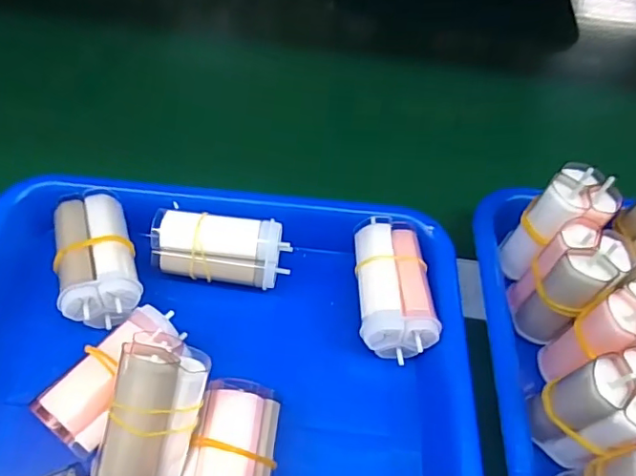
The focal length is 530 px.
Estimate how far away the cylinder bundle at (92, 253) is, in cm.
26.9
